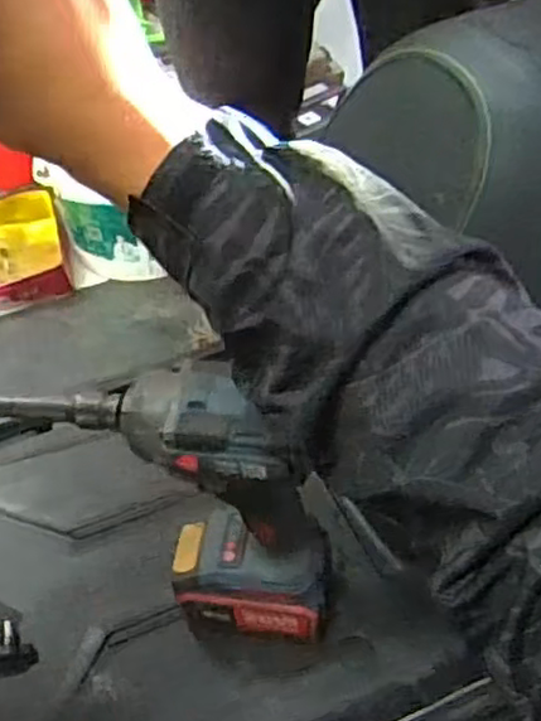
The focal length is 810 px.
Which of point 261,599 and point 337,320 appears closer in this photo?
point 337,320

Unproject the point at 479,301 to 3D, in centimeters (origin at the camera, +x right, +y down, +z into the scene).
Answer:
(8.6, -2.3, 33.4)

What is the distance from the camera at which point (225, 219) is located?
331 mm

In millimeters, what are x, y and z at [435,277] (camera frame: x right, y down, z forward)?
(68, -32, 334)

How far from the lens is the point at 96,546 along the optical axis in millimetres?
699

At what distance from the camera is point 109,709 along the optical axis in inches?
23.44

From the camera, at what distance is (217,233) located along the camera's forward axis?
331 millimetres

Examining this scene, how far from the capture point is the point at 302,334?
1.071 ft

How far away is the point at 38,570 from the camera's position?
0.683 m

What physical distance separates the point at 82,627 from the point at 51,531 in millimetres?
105

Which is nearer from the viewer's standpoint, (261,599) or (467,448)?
(467,448)

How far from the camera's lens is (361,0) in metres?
0.930

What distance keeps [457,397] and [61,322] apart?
1.198 meters

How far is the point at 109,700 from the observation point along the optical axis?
23.60 inches

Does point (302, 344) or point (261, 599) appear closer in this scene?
point (302, 344)

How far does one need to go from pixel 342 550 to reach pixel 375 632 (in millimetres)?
76

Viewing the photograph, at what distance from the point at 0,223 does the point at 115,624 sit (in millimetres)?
1099

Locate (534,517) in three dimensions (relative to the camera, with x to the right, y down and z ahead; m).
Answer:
(0.103, 0.062, 0.308)

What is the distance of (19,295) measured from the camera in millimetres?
1443

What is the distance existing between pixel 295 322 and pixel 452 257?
0.071 m

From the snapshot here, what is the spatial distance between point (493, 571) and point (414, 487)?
0.048 meters
